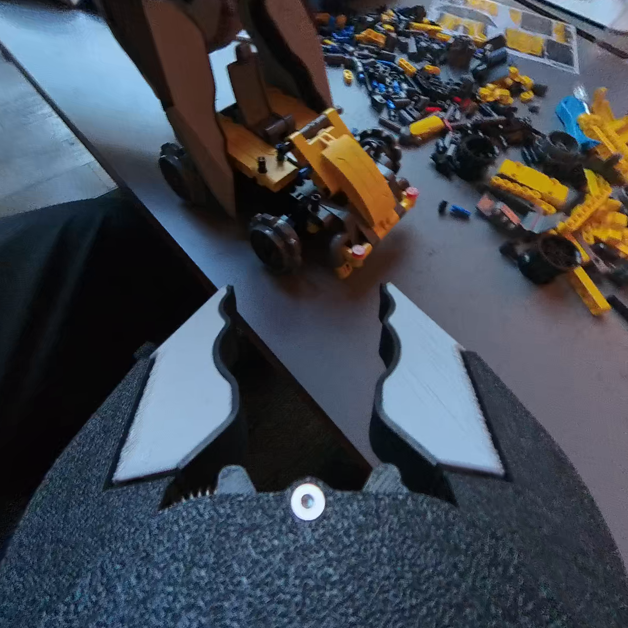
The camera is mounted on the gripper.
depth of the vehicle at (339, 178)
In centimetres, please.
Maybe 17 cm.
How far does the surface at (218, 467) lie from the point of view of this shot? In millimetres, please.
The camera is 68 mm from the surface at (218, 467).
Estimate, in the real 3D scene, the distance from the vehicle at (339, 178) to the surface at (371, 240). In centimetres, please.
Straight line: 4 cm.
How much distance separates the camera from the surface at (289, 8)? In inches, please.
I'd estimate 7 in.
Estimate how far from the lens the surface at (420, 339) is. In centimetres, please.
Depth: 10 cm.
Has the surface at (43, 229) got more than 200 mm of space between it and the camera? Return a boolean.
true
